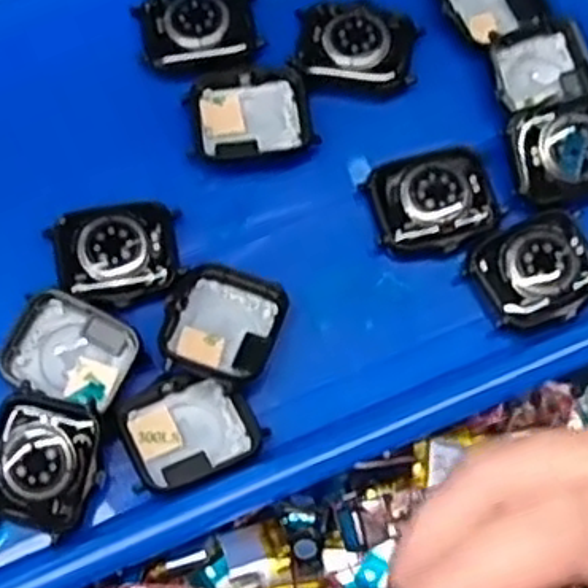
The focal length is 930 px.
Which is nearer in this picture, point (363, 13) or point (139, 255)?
point (139, 255)

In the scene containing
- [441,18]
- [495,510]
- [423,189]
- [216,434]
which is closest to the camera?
[495,510]

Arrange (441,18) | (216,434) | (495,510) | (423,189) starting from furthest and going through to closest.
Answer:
(441,18)
(423,189)
(216,434)
(495,510)

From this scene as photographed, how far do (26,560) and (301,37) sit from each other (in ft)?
0.71

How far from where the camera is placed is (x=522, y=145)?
344mm

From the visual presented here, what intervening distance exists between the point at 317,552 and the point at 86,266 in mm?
125

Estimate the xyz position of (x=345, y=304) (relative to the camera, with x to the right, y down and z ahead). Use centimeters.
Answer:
(1.8, 0.4, 33.0)

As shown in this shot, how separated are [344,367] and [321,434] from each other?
0.03m

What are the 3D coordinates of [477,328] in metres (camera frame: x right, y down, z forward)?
(0.064, 0.013, 0.333)

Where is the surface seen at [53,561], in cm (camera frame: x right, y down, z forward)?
(-7.7, 8.6, 28.5)

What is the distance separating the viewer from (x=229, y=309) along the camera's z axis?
32.3cm

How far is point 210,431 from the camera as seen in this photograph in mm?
305

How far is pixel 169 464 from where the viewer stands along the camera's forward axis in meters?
0.30

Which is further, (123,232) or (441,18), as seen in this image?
(441,18)

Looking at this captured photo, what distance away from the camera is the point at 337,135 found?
35.2 centimetres

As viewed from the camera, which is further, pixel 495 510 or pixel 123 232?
pixel 123 232

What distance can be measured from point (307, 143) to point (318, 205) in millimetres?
24

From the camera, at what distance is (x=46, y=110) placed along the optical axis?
38.9cm

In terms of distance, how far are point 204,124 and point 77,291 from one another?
0.267 feet

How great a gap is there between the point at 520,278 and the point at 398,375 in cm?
5.3

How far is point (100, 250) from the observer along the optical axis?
1.050 ft

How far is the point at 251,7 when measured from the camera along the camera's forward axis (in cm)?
37.0

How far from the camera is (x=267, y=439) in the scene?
307 millimetres
